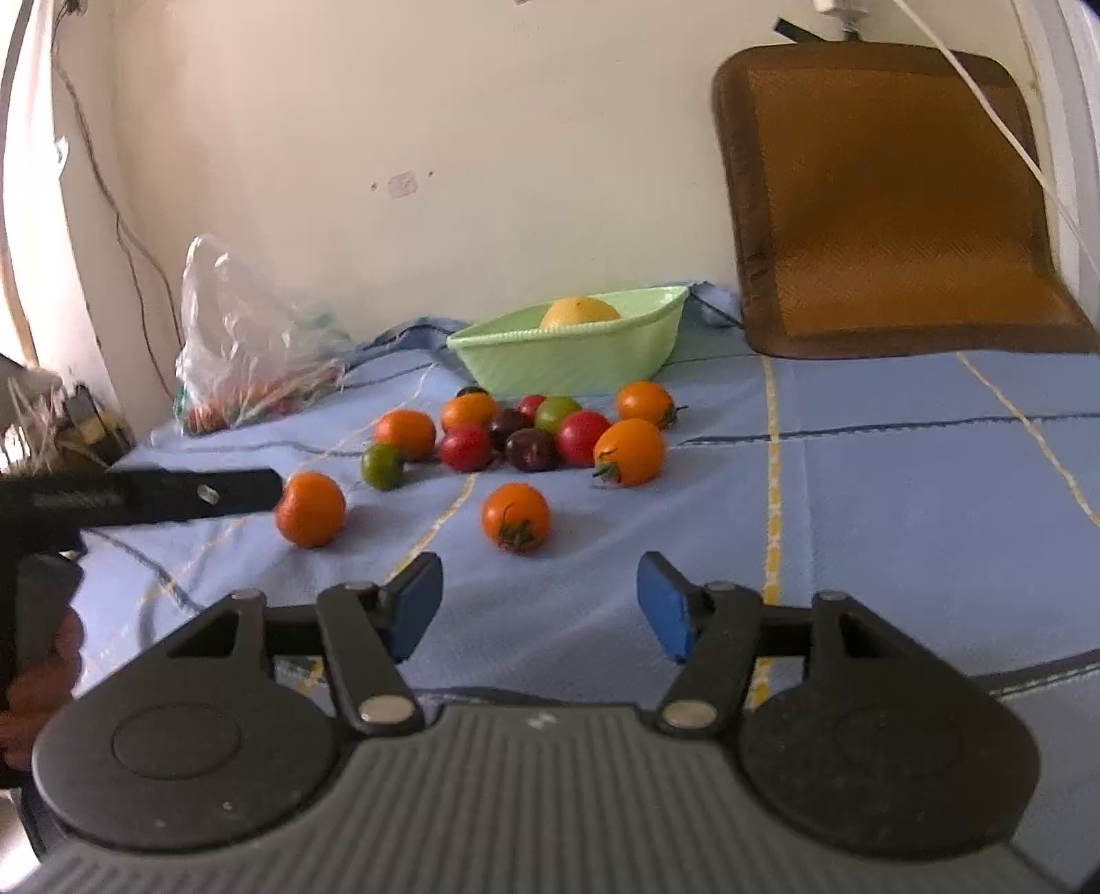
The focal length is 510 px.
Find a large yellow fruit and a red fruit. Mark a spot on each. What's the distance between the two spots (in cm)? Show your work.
Large yellow fruit: pixel (567, 311), depth ≈ 34.9 cm
Red fruit: pixel (578, 436), depth ≈ 25.4 cm
Offset across the image ≈ 8.7 cm
Depth offset = 34.9 - 25.4 = 9.5 cm
Distance = √(offset across the image² + depth offset²) = √(8.7² + 9.5²) = 12.9 cm
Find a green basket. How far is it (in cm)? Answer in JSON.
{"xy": [513, 358], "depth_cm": 36.3}
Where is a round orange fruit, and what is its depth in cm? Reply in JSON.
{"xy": [311, 510], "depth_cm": 23.7}
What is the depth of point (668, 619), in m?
0.097
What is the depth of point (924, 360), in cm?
28.1
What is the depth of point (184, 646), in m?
0.062
